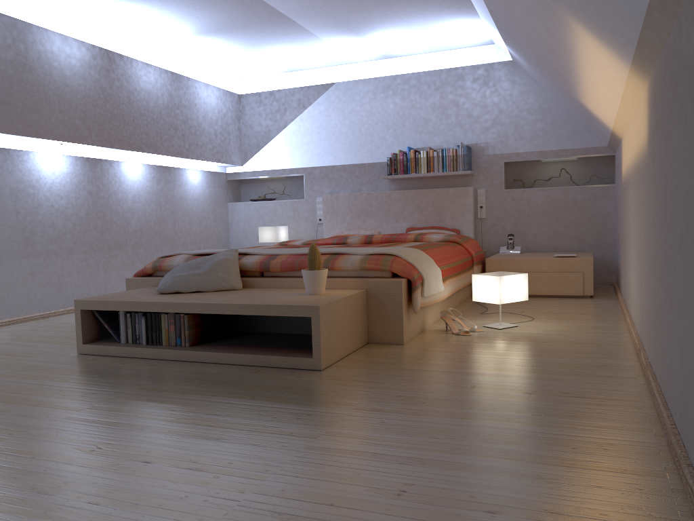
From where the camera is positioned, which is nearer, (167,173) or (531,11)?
(531,11)

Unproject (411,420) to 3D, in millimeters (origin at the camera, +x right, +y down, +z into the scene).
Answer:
(222, 550, 2062)

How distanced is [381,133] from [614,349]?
3953mm

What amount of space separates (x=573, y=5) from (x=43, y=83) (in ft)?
12.4

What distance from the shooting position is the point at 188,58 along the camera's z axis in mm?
6087

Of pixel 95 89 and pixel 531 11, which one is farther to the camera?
pixel 95 89

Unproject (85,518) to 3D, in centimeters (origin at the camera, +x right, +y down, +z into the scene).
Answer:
(-63, 62, 144)

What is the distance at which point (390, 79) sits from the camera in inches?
250

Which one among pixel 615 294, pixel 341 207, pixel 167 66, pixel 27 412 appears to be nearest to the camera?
pixel 27 412

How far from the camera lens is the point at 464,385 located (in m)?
2.47

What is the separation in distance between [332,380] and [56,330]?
8.20 ft

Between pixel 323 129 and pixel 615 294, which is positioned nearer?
pixel 615 294

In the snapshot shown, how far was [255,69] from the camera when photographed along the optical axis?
660cm

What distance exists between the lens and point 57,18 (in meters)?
4.61

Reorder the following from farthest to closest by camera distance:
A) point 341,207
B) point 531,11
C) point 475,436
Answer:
point 341,207 > point 531,11 > point 475,436

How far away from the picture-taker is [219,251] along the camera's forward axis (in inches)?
157

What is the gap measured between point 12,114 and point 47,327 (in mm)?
1529

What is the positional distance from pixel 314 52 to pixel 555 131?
8.17 feet

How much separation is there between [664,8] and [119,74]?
4.62 m

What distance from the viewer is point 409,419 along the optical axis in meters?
2.08

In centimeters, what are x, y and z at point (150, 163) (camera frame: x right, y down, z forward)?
(-193, -96, 592)

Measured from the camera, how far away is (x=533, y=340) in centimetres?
331

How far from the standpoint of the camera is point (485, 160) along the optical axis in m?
6.04
